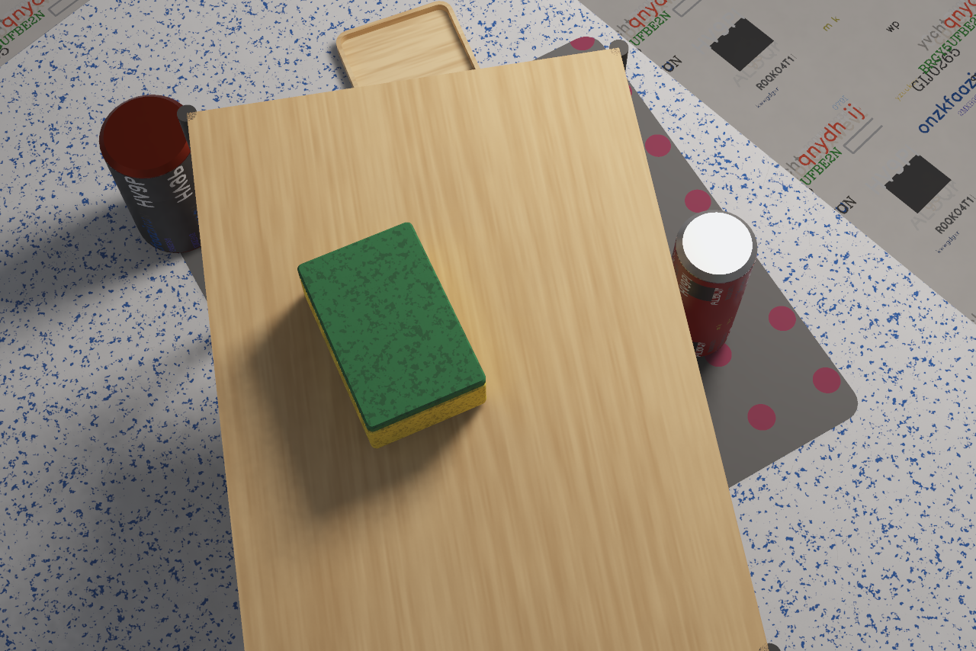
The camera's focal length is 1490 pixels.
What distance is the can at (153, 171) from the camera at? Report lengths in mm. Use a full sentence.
From where the picture was taken, the can at (153, 171) is about 1003mm away.
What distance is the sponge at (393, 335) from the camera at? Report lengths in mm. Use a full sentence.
From where the picture was taken, the sponge at (393, 335) is about 746mm away.
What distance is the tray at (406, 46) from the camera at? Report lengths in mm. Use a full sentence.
From where the picture was taken, the tray at (406, 46) is about 1181mm away.
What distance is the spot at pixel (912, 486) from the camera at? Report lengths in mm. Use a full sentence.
From where the picture was taken, the spot at pixel (912, 486) is about 1036mm away.
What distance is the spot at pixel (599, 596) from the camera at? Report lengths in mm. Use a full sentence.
From where the picture was taken, the spot at pixel (599, 596) is about 725mm away.
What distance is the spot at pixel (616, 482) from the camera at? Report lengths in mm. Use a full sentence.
From where the picture was taken, the spot at pixel (616, 482) is about 748mm away.
